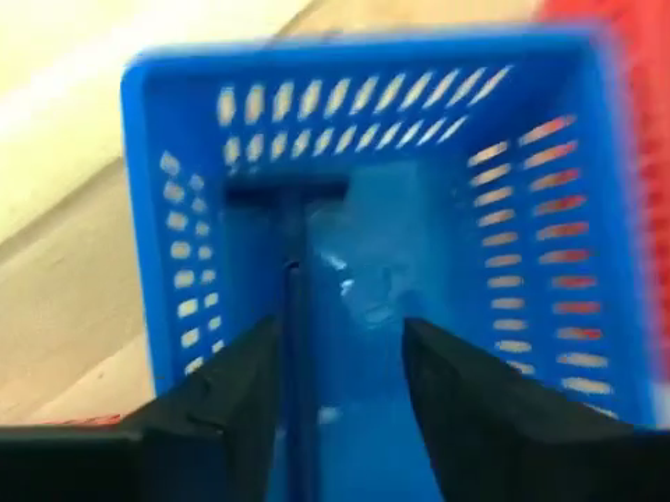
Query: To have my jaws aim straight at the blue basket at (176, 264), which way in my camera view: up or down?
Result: Up.
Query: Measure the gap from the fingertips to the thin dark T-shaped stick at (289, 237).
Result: 0.051 m.
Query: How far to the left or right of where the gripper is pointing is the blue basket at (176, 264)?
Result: Left by 0.039 m.
